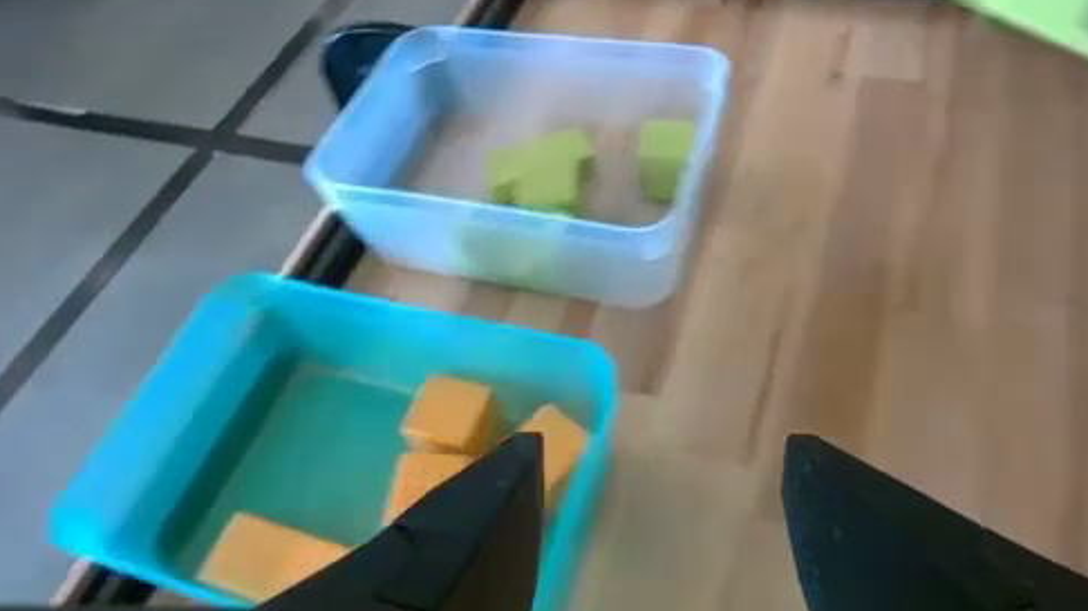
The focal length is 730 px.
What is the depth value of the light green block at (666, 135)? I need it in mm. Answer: 391 millimeters
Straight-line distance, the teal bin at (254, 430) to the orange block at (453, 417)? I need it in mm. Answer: 113 millimeters
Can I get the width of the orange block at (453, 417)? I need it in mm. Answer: 38 millimeters
